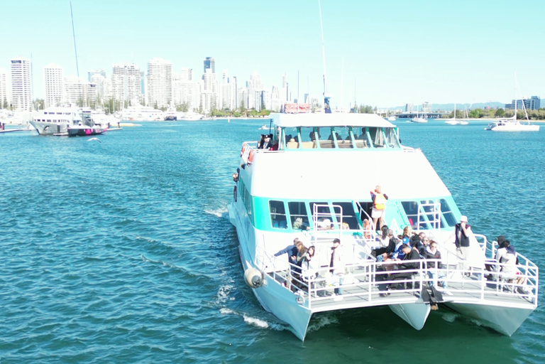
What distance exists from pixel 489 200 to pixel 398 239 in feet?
75.0

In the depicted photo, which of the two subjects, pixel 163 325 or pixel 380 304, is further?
pixel 163 325

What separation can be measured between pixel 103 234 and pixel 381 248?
16.3 meters

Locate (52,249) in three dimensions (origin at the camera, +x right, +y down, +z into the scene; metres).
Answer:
(-10.07, 3.10, 22.83)

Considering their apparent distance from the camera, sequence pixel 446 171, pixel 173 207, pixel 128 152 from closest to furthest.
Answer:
pixel 173 207 → pixel 446 171 → pixel 128 152

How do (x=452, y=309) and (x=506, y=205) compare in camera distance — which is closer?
(x=452, y=309)

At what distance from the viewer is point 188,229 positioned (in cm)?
2630

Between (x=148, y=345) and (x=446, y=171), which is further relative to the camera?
(x=446, y=171)

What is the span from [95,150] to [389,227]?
64690 mm

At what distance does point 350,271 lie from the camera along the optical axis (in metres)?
13.9

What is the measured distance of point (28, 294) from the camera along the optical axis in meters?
17.6

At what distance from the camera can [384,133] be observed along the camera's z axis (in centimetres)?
1823

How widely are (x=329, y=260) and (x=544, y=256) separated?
12811mm

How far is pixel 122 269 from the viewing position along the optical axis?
20203 mm

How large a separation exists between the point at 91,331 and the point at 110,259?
6998 millimetres

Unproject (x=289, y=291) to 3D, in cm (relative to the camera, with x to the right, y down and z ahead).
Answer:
(43, 285, 1299)

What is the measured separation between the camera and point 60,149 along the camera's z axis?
7312 cm

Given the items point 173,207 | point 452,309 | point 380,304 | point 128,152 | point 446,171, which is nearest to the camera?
point 380,304

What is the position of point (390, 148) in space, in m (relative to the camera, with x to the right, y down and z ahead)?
(4.22, -1.18, 17.86)

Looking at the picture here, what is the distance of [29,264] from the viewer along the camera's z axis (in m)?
20.8

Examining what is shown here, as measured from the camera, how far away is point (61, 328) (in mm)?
14930

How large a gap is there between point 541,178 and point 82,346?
41.7 metres

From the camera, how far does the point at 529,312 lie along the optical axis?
12.4m
